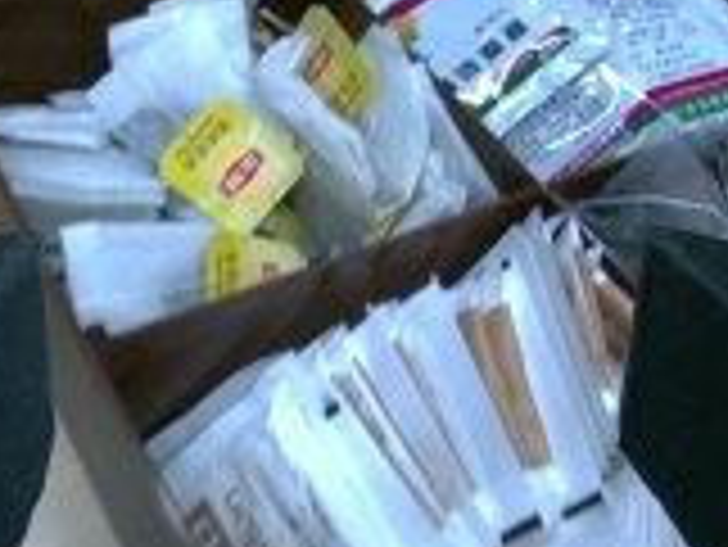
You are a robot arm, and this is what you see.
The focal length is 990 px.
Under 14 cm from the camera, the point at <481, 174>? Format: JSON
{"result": false}
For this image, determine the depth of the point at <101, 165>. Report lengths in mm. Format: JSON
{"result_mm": 247}
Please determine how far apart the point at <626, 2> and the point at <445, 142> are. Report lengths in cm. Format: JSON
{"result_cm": 9.3}
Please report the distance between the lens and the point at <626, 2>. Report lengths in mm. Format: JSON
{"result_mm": 321}
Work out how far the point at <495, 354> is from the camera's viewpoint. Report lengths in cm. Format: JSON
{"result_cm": 22.5}
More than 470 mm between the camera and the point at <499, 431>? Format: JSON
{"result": false}
